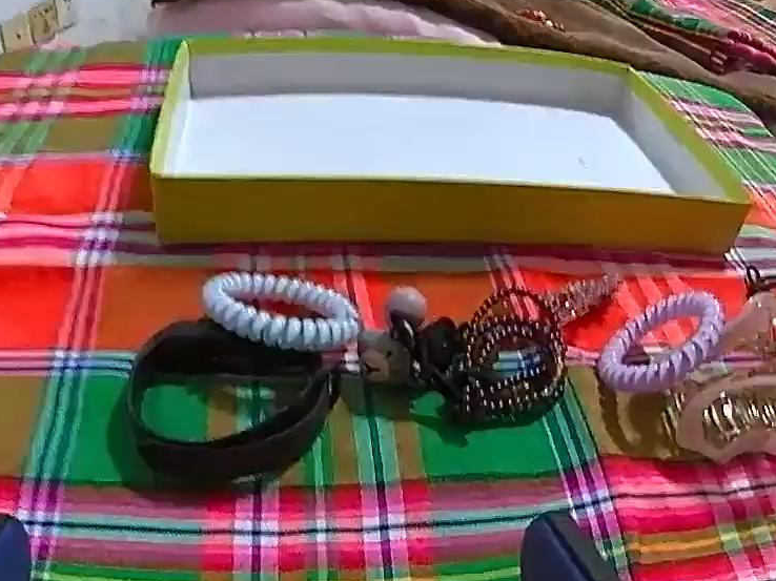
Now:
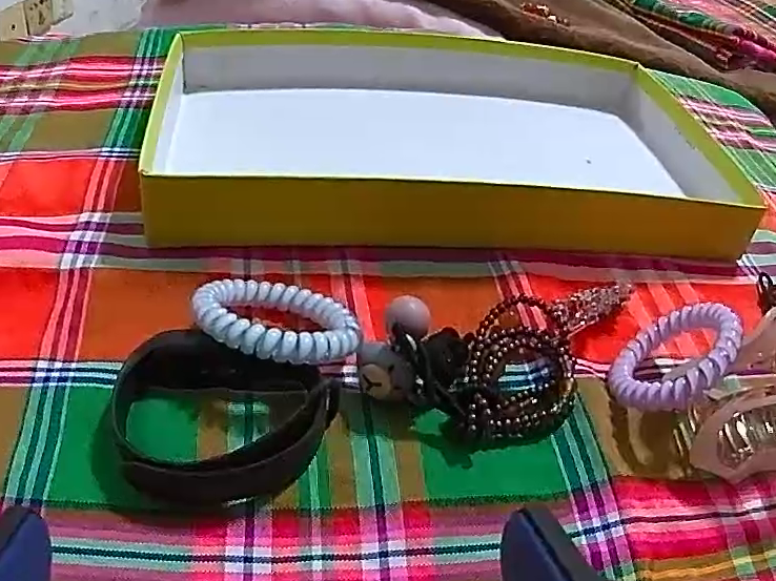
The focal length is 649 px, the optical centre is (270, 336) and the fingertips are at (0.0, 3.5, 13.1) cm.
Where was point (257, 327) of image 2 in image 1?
[263, 316]
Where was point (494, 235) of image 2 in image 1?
[490, 231]
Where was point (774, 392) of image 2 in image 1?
[755, 374]
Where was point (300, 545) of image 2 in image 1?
[305, 519]
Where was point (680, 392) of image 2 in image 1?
[665, 374]
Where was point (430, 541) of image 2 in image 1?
[428, 515]
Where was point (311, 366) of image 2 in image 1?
[314, 352]
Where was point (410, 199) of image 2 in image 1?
[410, 197]
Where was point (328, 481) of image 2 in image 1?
[331, 459]
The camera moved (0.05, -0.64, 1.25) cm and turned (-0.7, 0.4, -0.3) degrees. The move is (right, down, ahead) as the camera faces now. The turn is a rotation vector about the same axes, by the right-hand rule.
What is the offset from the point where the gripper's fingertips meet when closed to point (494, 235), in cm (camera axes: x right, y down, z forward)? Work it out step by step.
In image 1: (490, 231)
Lens distortion: small
Corrected for the turn = (490, 231) rotated by (0.7, -0.4, 0.3) degrees = (486, 224)
Shift in y = 224 − 235 = -11 px
Pixels from centre = 224 − 336 = -112 px
Depth = (focal length × move down − pixels from centre × move ahead) / shift = (649 × (-0.64) − (-112) × 1.25) / (-11) = (-415.36 − (-140)) / (-11) = -275.36 / (-11) = 25.0 cm
Right of the camera ≈ 9.1 cm
Down from the camera ≈ -4.1 cm
From the fingertips = (right, down, depth) − fingertips = (9.1, -4.1, 25.0) − (0.0, 3.5, 13.1) = (9.1, -7.6, 11.9) cm
Between the fingers? no
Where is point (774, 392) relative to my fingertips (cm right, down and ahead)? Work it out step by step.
In image 1: (755, 374)
Lens distortion: too large to triangulate
Depth by eye ≈ 15.5 cm
Right of the camera ≈ 15.5 cm
Down from the camera ≈ 1.7 cm
From the fingertips = (right, down, depth) − fingertips = (15.5, 1.7, 15.5) − (0.0, 3.5, 13.1) = (15.5, -1.8, 2.4) cm
Between the fingers? no
